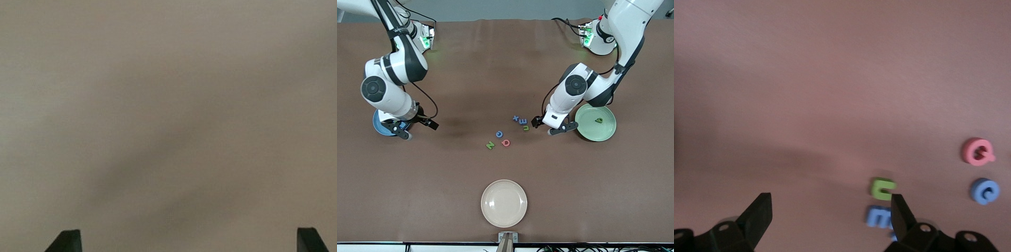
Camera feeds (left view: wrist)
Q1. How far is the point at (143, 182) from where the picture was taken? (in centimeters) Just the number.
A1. 33.1

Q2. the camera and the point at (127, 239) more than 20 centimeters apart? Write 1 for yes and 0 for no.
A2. 1

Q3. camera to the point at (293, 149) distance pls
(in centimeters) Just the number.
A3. 30.5

